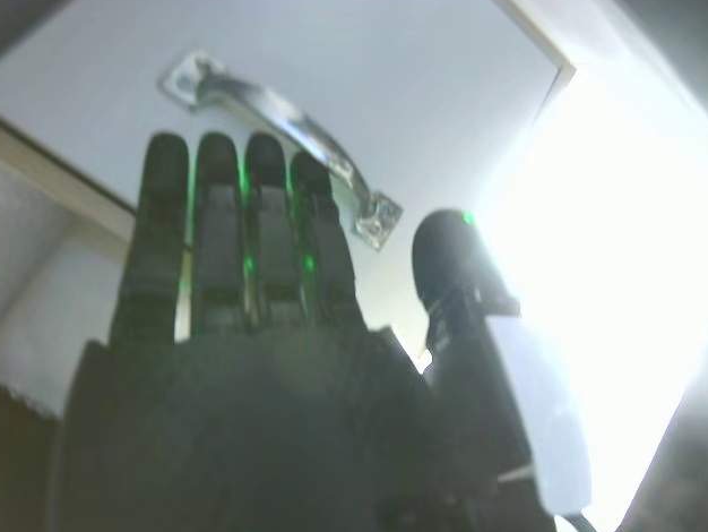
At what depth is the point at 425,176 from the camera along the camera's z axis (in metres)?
0.274

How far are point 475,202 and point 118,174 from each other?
0.245m

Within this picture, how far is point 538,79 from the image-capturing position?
30.8 centimetres

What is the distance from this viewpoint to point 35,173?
17.7 centimetres

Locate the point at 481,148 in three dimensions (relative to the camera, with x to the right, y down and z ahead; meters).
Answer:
(0.101, -0.093, 0.290)

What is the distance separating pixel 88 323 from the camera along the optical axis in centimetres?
34.5

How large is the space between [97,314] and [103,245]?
6.9 centimetres

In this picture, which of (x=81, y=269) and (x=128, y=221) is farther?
(x=81, y=269)

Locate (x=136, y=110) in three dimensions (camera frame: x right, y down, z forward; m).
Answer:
(-0.129, -0.093, 0.213)

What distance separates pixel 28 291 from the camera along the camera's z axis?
326 millimetres

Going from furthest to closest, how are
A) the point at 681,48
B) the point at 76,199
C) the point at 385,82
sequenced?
the point at 681,48 > the point at 385,82 > the point at 76,199

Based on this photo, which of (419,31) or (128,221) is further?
(419,31)

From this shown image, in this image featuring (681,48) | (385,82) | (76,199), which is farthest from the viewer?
(681,48)

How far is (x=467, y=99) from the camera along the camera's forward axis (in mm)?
288

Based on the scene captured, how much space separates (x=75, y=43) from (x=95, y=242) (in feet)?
0.681

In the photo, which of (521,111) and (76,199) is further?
(521,111)

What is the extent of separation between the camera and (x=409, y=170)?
270 millimetres

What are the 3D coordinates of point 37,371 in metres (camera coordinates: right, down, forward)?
(-0.311, 0.103, 0.333)

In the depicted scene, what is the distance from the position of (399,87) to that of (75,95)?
0.687ft

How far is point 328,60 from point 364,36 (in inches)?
1.42

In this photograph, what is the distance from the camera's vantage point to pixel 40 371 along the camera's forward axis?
33.3 centimetres

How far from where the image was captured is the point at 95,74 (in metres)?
0.206

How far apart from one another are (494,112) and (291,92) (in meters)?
0.165
